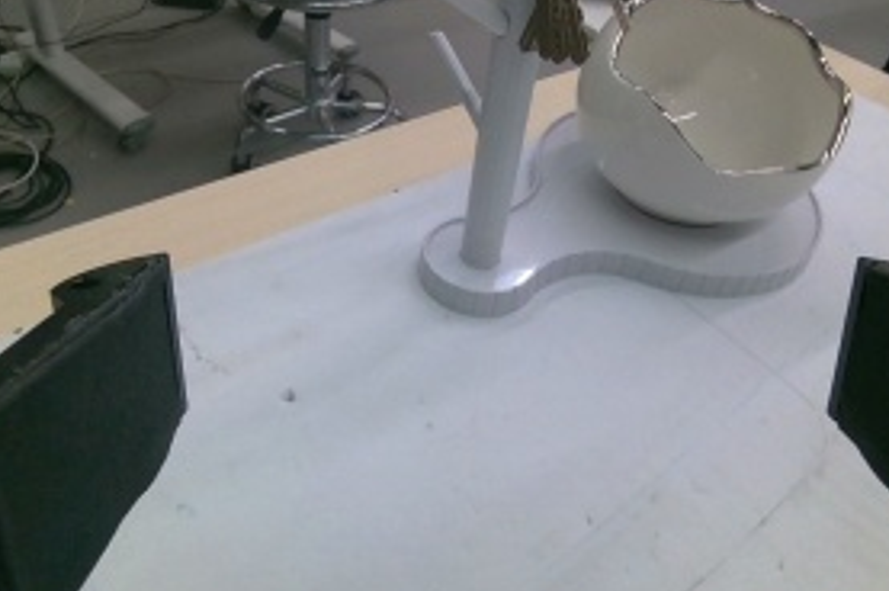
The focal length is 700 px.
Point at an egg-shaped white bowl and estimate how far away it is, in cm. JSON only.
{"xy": [714, 94], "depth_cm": 40.2}
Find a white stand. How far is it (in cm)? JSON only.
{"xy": [579, 236], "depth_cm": 36.1}
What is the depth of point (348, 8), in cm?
114.1
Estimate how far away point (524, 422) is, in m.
0.289
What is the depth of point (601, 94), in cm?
34.6
